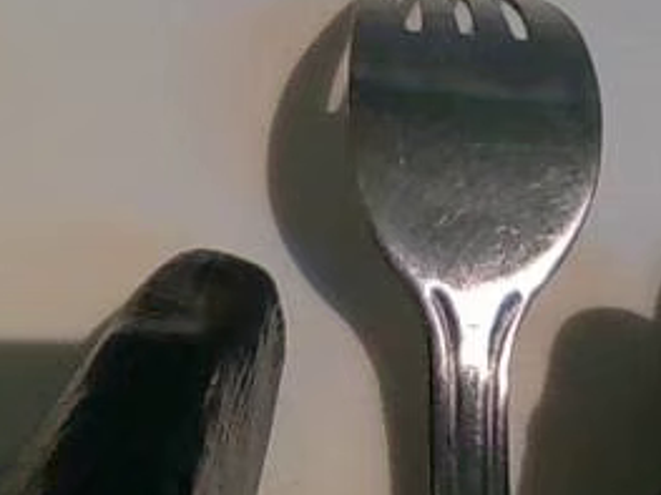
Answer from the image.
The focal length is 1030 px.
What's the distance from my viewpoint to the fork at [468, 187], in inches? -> 4.3in
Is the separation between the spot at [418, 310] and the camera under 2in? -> no
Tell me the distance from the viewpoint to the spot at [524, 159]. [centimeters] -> 11.2cm
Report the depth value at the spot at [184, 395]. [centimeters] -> 7.8cm
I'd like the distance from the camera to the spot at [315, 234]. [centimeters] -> 11.9cm
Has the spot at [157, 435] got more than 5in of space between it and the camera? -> no
